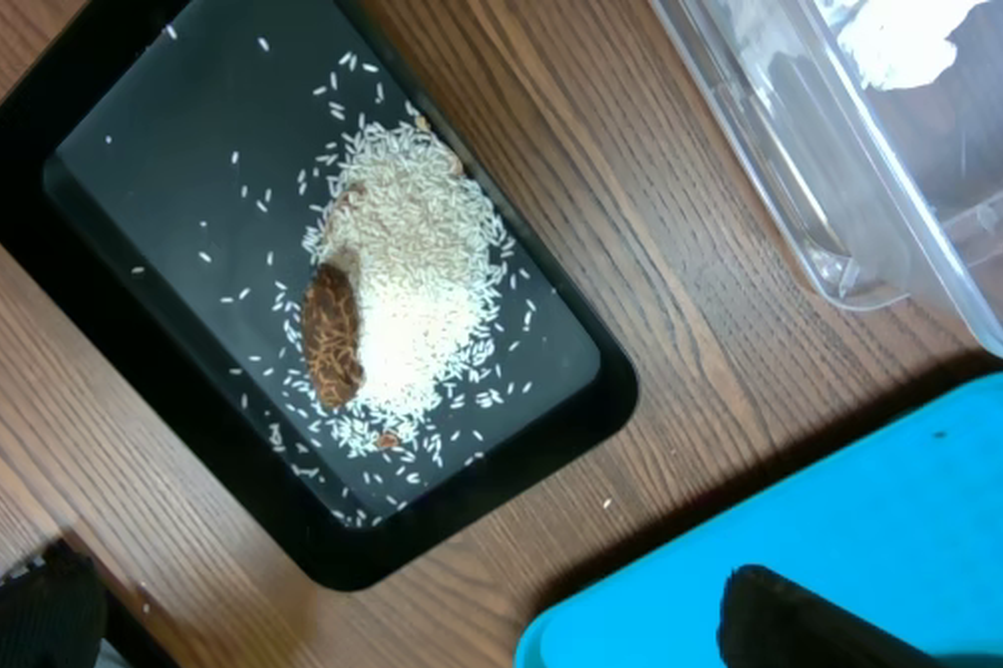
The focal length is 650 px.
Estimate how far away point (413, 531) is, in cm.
33.5
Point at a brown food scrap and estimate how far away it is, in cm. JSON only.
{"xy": [330, 308], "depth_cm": 29.1}
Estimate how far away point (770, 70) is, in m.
0.250
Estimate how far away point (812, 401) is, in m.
0.302
